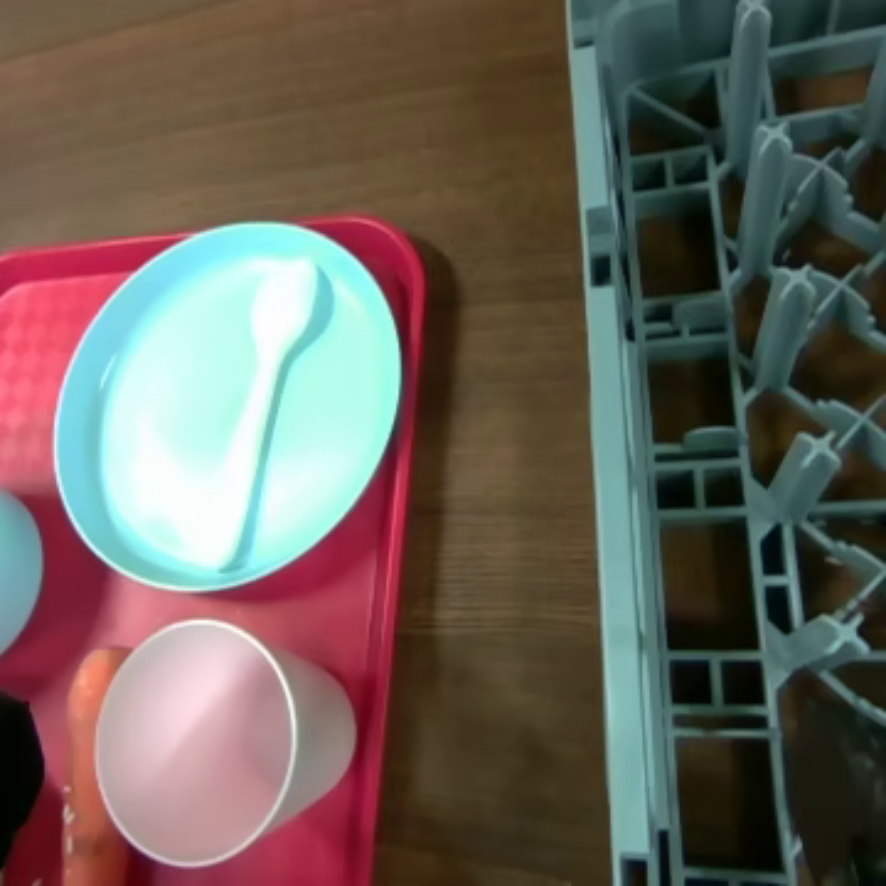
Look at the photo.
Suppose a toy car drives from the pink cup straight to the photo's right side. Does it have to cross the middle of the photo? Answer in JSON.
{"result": "yes"}
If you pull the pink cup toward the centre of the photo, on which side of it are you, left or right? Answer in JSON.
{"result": "right"}
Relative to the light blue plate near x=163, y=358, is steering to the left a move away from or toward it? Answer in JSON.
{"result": "toward"}
